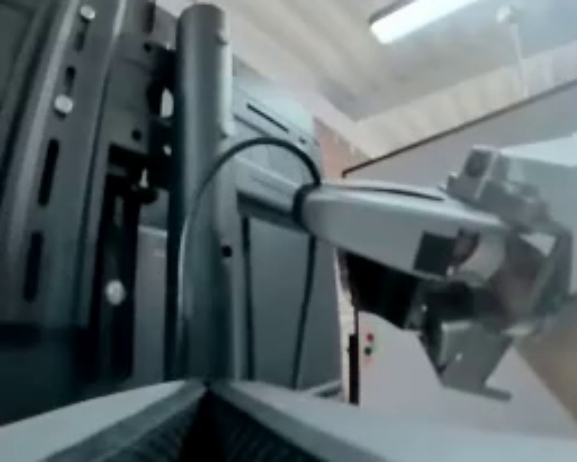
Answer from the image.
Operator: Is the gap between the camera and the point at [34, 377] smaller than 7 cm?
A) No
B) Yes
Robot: A)
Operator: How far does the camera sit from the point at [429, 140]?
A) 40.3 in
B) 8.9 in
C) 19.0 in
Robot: A)
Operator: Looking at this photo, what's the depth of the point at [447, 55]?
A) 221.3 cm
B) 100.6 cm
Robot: A)
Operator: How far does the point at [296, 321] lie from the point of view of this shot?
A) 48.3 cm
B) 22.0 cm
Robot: A)
